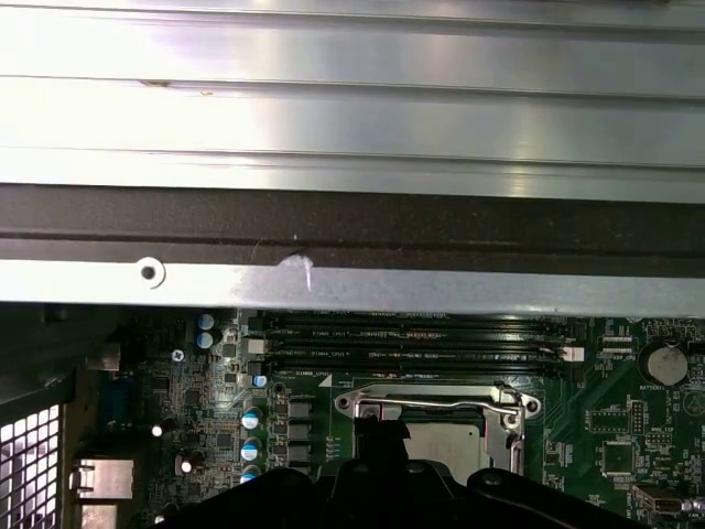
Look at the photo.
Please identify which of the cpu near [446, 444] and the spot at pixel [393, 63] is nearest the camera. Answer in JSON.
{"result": "cpu near [446, 444]"}
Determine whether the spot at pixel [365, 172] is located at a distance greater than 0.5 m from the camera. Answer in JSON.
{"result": false}
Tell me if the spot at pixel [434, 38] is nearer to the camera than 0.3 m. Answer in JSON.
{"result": true}
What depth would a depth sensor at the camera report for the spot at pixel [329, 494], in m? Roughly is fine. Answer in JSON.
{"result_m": 0.10}
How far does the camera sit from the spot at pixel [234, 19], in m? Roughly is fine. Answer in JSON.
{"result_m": 0.25}
